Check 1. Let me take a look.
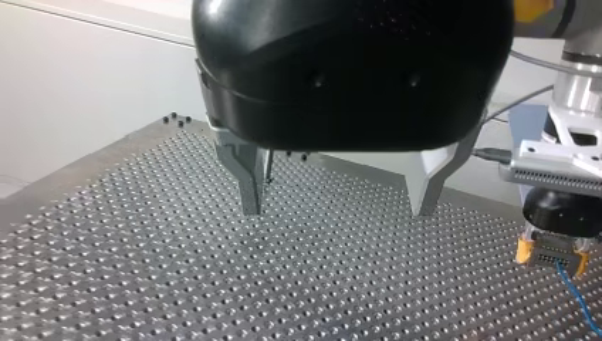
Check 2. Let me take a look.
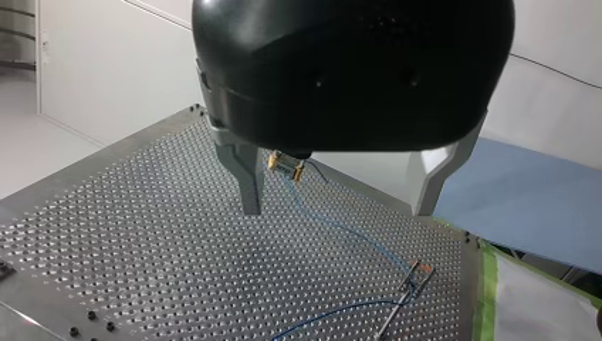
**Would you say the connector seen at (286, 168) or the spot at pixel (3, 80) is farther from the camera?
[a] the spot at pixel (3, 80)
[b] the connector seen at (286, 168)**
[a]

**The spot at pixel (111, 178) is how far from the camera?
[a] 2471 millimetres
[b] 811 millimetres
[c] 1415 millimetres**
[b]

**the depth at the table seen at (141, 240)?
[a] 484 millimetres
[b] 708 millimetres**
[b]

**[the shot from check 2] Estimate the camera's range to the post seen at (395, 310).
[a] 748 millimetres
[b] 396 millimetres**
[a]

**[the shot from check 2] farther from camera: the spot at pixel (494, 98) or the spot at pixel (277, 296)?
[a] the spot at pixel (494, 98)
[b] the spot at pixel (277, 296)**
[a]

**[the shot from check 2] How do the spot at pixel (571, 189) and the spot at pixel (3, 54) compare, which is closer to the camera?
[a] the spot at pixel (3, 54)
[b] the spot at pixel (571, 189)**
[b]

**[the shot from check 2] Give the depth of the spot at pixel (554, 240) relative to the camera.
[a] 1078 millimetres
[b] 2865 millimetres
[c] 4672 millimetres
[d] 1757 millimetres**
[a]

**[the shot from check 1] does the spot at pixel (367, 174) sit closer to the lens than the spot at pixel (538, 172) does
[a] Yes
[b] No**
[b]

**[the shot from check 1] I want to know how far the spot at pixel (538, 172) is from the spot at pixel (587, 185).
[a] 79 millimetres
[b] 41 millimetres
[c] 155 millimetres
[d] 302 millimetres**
[b]

